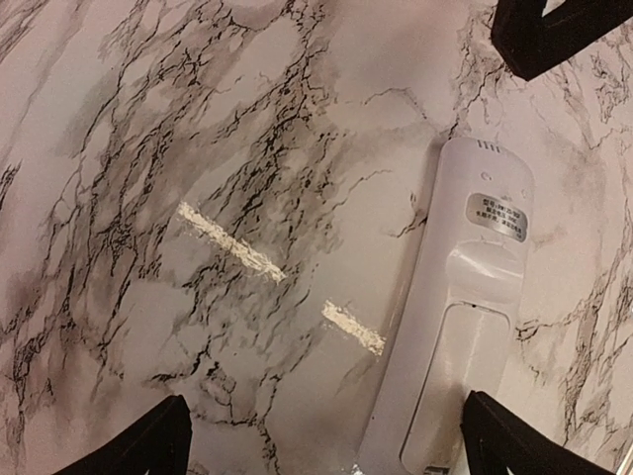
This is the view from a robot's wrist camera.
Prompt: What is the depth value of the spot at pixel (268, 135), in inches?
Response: That's 5.2 inches.

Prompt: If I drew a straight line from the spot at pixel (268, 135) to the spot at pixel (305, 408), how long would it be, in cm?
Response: About 10.9 centimetres.

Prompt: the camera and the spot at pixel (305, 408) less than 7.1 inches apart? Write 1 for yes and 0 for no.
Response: 1

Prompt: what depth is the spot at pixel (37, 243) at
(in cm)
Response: Estimated at 11.8 centimetres.

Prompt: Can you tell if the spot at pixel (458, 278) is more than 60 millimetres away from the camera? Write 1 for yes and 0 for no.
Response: 1

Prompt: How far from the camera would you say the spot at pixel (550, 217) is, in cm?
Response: Depth: 13.5 centimetres.

